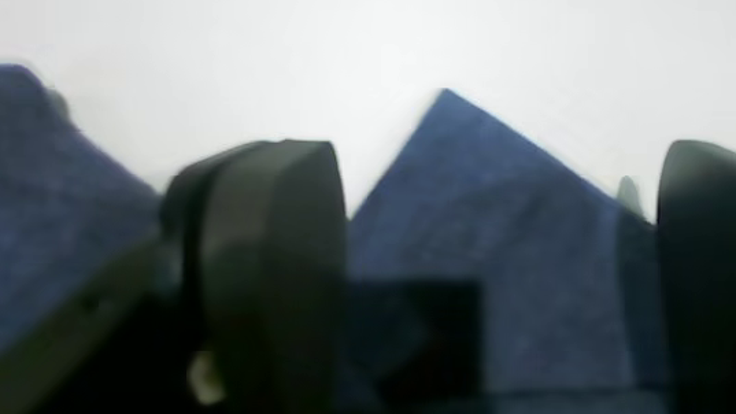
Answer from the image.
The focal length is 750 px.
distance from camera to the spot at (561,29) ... 5.0 inches
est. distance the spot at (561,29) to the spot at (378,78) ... 1.3 inches
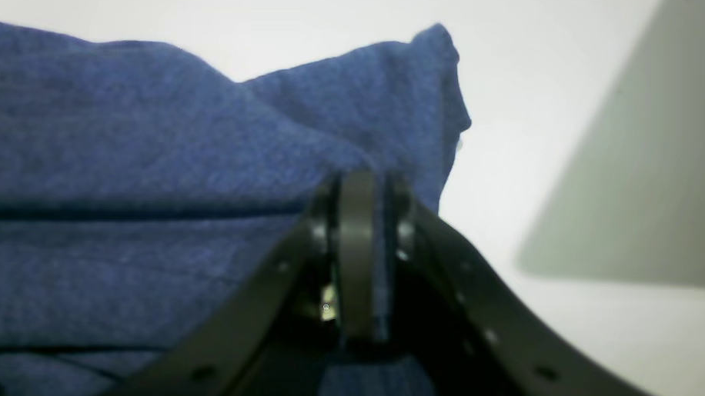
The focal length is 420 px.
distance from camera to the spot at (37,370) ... 4.9 inches
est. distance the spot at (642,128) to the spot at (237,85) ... 6.5 inches
